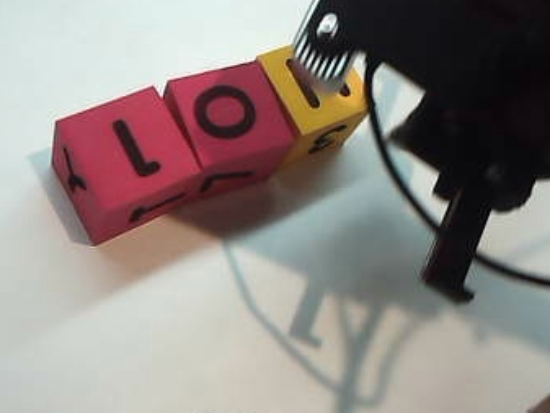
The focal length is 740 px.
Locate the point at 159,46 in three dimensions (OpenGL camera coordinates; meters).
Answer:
(-0.067, 0.093, -0.425)

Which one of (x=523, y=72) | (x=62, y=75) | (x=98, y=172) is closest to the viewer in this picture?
(x=523, y=72)

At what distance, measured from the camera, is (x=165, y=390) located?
14.20 inches

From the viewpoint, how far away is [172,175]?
12.94 inches

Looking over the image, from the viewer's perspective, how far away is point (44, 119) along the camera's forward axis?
39.1cm

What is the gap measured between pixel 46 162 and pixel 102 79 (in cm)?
5.8

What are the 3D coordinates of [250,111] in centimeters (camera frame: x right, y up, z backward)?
(-1.2, 4.5, -34.9)

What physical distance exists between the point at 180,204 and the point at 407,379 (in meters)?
0.15

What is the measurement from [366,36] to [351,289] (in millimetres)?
171

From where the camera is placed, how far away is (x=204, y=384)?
1.203 feet

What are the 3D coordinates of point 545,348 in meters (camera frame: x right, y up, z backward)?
(0.154, -0.081, -0.427)

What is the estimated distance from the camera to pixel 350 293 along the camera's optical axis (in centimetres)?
40.5

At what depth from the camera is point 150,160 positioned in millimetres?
326

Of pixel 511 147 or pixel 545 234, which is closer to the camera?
pixel 511 147

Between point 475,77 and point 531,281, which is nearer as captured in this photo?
point 475,77

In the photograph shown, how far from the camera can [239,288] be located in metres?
0.39

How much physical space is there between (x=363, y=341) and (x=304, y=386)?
0.04m

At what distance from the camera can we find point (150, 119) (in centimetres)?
33.3

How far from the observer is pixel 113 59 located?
41.4 centimetres

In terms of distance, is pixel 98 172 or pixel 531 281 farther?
pixel 531 281

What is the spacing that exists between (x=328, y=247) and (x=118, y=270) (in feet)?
0.37

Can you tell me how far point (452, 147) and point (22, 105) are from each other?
0.742 ft

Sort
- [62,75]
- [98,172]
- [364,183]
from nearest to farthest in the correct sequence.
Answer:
[98,172]
[62,75]
[364,183]
